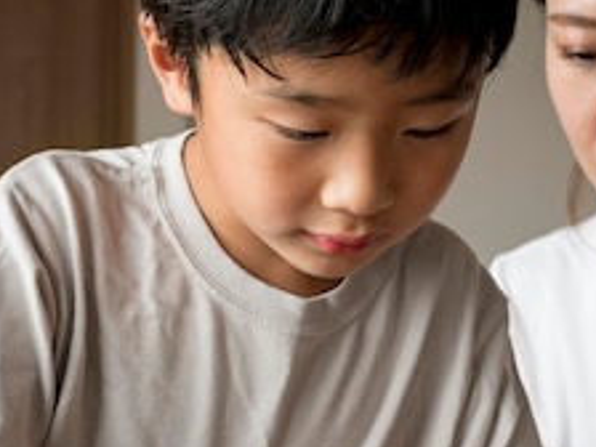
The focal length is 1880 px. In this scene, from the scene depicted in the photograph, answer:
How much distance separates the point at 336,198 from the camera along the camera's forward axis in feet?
3.59

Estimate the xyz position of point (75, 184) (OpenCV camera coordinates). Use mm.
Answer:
(-146, -25, 1270)

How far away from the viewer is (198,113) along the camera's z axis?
4.00 feet

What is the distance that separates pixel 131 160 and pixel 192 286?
0.35ft

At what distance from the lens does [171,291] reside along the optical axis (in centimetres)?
128

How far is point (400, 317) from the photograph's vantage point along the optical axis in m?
1.35

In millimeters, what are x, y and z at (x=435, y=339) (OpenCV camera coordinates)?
(99, 83, 1358)

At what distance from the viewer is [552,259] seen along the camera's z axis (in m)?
1.88

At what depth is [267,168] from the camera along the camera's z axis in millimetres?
1116

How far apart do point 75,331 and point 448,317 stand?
284 mm

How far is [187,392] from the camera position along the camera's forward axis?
4.19ft

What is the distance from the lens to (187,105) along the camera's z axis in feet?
4.13

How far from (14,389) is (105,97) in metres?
2.17

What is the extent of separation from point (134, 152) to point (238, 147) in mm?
236

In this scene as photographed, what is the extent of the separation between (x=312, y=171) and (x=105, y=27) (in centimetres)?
226

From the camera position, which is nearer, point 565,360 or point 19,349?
point 19,349

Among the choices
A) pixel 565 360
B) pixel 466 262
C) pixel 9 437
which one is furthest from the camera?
pixel 565 360

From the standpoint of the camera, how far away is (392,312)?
53.2 inches

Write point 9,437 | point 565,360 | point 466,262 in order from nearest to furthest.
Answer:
1. point 9,437
2. point 466,262
3. point 565,360

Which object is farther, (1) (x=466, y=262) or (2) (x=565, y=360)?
(2) (x=565, y=360)

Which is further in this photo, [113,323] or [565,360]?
[565,360]

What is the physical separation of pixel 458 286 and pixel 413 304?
0.14 ft

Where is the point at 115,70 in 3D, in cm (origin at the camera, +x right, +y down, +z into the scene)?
(-31, -26, 332)
